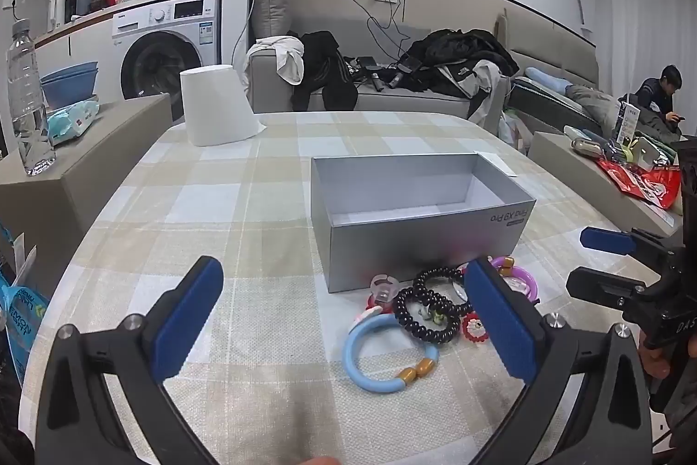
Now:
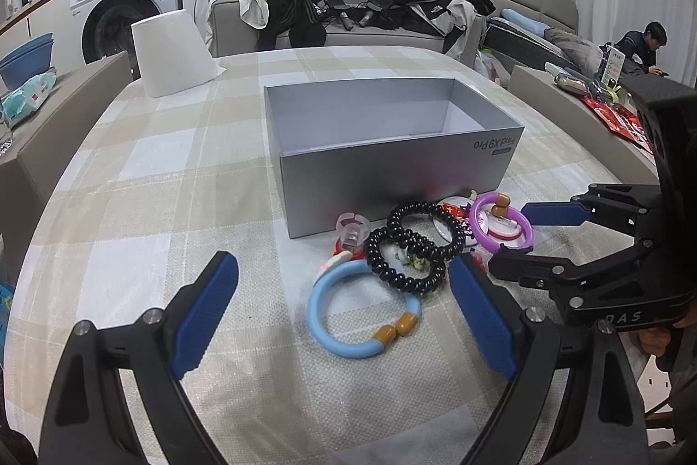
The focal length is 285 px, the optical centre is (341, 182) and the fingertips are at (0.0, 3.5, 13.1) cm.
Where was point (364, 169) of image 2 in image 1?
[397, 239]
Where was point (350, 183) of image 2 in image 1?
[384, 250]
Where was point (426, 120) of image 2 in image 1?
[451, 191]
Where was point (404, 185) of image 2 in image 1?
[430, 253]
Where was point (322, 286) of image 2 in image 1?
[356, 334]
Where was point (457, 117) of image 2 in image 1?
[479, 189]
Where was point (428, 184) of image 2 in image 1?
[450, 252]
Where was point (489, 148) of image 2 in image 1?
[504, 220]
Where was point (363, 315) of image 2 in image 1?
[389, 359]
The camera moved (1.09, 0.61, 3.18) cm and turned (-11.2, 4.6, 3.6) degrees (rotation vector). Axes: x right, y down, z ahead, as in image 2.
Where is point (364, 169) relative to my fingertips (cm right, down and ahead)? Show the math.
Same point in image 1: (397, 239)
Lens distortion: too large to triangulate
Depth ≈ 15.7 cm
Right of the camera = (x - centre x) * depth / focal length = (364 - 341) * 15.7 / 285 = 1.3 cm
Down from the camera = (y - centre y) * depth / focal length = (169 - 182) * 15.7 / 285 = -0.7 cm
Offset = (right, down, depth) - fingertips = (1.3, -0.7, 15.7) - (0.0, 3.5, 13.1) = (1.3, -4.2, 2.6) cm
Is that point where the fingertips would close? no
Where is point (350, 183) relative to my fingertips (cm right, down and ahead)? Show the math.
Same point in image 1: (384, 250)
Lens distortion: too large to triangulate
Depth ≈ 16.1 cm
Right of the camera = (x - centre x) * depth / focal length = (350 - 341) * 16.1 / 285 = 0.5 cm
Down from the camera = (y - centre y) * depth / focal length = (183 - 182) * 16.1 / 285 = 0.1 cm
Offset = (right, down, depth) - fingertips = (0.5, 0.1, 16.1) - (0.0, 3.5, 13.1) = (0.5, -3.4, 3.0) cm
Is that point where the fingertips would close? no
